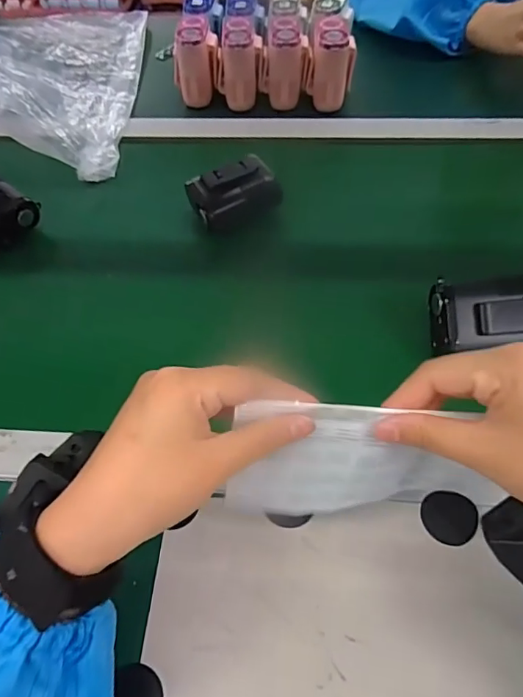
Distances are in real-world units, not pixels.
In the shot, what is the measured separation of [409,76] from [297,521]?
0.677 metres

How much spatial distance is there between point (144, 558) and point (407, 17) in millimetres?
764

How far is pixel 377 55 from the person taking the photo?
0.771 meters

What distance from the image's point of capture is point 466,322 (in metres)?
0.398

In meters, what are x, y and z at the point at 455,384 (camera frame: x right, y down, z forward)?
(0.083, 0.016, 0.217)

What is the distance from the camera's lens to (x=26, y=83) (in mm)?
646

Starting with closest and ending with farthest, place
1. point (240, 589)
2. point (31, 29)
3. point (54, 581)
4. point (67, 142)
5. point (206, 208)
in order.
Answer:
point (54, 581)
point (240, 589)
point (206, 208)
point (67, 142)
point (31, 29)

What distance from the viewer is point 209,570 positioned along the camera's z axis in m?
0.331

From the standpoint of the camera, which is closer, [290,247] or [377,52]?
[290,247]

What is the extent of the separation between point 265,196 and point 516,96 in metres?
0.433

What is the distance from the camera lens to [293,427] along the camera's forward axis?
0.231 metres

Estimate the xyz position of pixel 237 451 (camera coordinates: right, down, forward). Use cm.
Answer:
(-1.1, 4.6, 22.2)

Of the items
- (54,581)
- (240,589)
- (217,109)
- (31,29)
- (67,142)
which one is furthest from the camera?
(31,29)

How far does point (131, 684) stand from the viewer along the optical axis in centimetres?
29.0

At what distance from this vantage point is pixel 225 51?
24.40 inches

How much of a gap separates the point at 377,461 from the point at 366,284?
35.3 centimetres

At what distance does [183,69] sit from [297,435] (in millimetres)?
575

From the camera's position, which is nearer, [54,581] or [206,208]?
[54,581]

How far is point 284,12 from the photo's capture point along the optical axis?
65.7cm

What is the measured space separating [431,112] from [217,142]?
0.299 metres

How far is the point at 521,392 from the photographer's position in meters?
0.197

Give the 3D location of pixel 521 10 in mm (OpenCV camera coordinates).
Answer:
(316, -410, 641)

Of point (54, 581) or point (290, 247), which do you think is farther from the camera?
point (290, 247)
